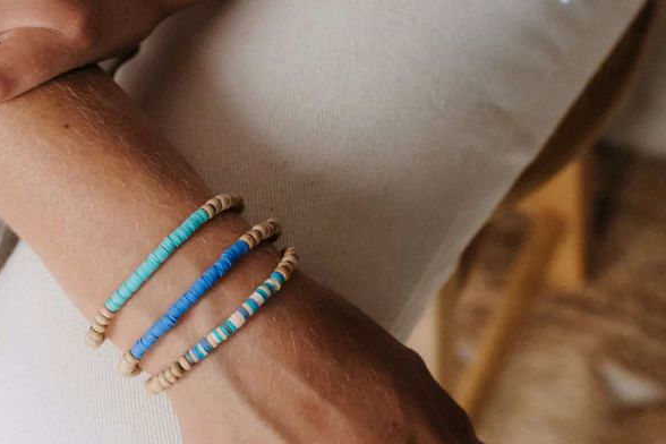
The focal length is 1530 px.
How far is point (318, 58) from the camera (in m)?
0.47
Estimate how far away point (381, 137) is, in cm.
47.3
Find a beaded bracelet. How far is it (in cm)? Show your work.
Location: (196, 293)
Opposite edges: (119, 369), (274, 219)
Size in pixels = sqrt((274 - 119)**2 + (369 - 219)**2) = 216 px
Real size ~ 6.2 cm
Depth = focal length * real size / size in pixels = 1530 * 6.2 / 216 = 43.9 cm
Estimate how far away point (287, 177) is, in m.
0.47
